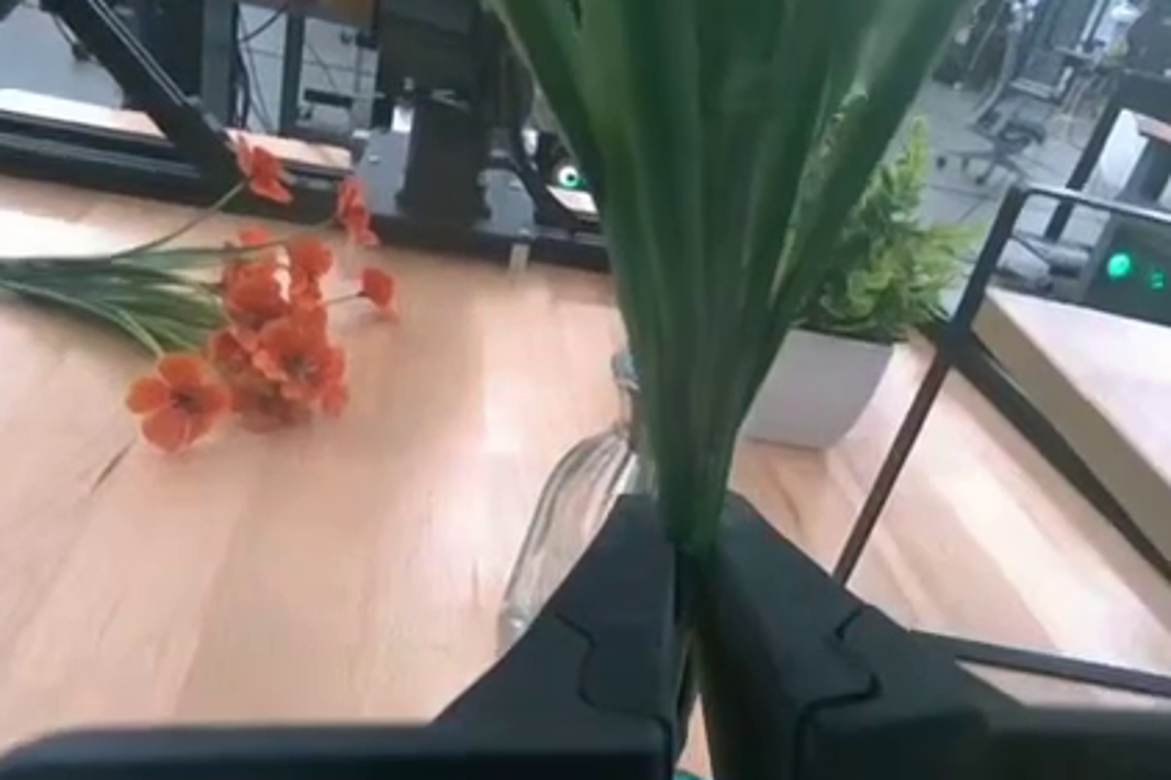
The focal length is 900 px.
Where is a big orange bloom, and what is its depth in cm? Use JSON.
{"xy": [176, 395], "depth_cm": 35.0}
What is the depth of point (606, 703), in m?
0.06
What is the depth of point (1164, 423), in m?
0.21
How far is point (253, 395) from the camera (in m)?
0.38
